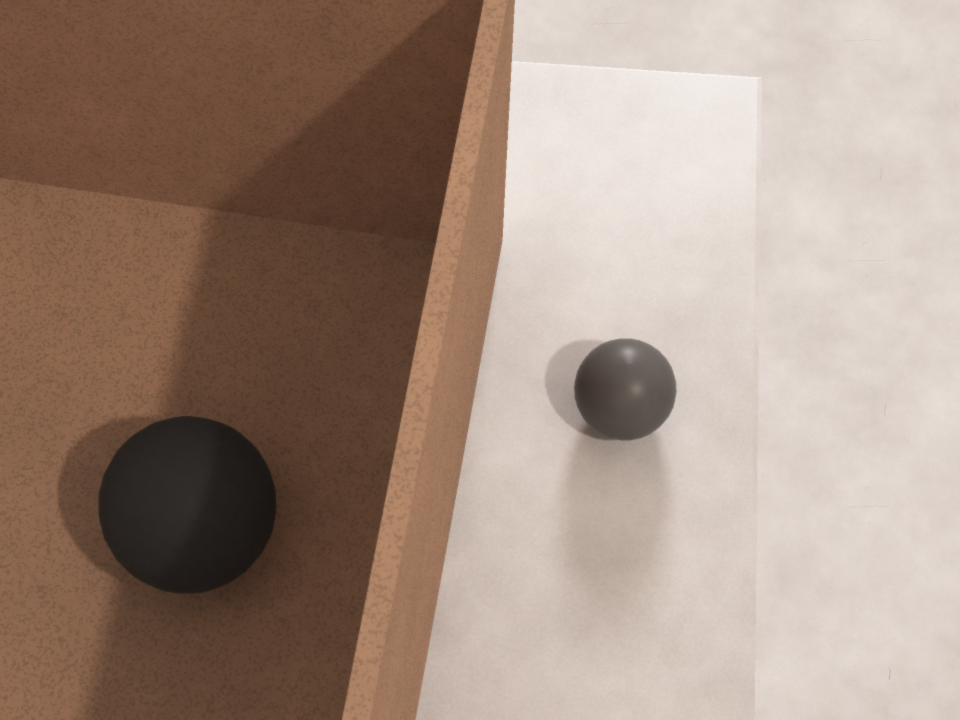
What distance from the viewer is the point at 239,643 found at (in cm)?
71.8

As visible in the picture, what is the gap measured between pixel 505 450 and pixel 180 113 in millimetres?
158

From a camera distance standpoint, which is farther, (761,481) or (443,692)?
(761,481)

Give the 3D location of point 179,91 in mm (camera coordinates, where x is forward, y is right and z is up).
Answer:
(725, -99, 88)

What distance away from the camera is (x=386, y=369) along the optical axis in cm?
76.4

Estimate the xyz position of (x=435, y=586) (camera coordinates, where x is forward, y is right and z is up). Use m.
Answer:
(0.709, -0.014, -0.073)

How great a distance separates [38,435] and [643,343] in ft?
0.680

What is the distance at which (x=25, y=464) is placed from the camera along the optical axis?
2.446 ft

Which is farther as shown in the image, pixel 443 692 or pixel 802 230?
pixel 802 230

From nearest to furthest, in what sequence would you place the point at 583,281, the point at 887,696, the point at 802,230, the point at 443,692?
the point at 443,692 → the point at 583,281 → the point at 887,696 → the point at 802,230

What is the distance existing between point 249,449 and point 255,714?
85mm

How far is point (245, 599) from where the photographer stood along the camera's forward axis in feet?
2.378

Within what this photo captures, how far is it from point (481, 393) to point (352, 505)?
0.202 ft

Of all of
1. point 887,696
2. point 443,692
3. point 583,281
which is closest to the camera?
point 443,692

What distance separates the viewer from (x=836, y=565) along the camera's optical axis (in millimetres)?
1466

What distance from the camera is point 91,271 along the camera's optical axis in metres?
0.779

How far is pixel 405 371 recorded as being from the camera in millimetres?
764

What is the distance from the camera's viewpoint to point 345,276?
0.780 m

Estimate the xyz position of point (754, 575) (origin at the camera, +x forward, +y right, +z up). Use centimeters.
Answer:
(73.6, 9.1, -7.2)

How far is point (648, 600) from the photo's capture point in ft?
2.396

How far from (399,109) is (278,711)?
0.648 ft

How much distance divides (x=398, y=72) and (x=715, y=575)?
197 millimetres

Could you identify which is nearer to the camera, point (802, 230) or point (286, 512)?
point (286, 512)
